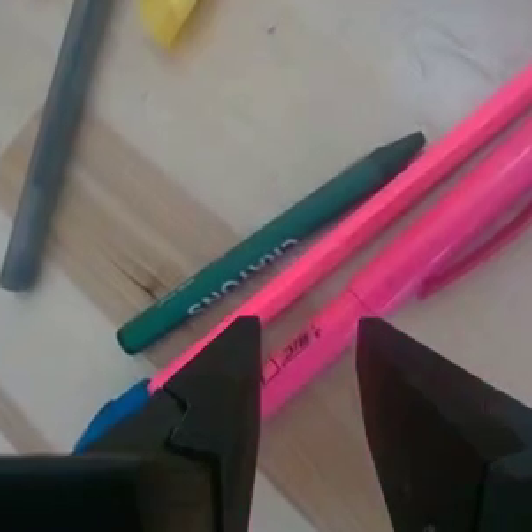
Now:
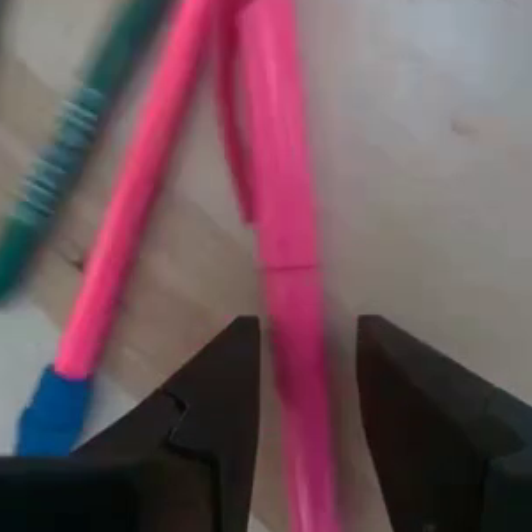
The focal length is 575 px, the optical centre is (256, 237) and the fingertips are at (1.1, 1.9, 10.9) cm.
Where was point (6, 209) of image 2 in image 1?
[93, 245]
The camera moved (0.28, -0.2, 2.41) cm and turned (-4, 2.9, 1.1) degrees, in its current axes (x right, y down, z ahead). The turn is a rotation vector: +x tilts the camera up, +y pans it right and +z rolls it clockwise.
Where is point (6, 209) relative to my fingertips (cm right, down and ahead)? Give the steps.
In image 1: (93, 245)
Lens distortion: small
With the camera's turn undone = (93, 245) rotated by (4, -2.9, -1.1) degrees = (61, 208)
Disparity in x = 61 − 6 = 55 px
Pixels from centre = 61 − 256 = -195 px
Depth = (focal length × move right − pixels from centre × move ahead) ÷ disparity = (575 × 0.28 − (-195) × 2.41) ÷ 55 = (161 − (-469.95)) ÷ 55 = 630.95 ÷ 55 = 11.5 cm
Right of the camera = (x − centre x) × depth ÷ focal length = (6 − 256) × 11.5 ÷ 575 = -5.0 cm
Down from the camera = (y − centre y) × depth ÷ focal length = (209 − 237) × 11.5 ÷ 575 = -0.6 cm
Offset = (right, down, depth) − fingertips = (-5.0, -0.6, 11.5) − (1.1, 1.9, 10.9) = (-6.1, -2.5, 0.6) cm
Would closing now pinch that exact spot? no
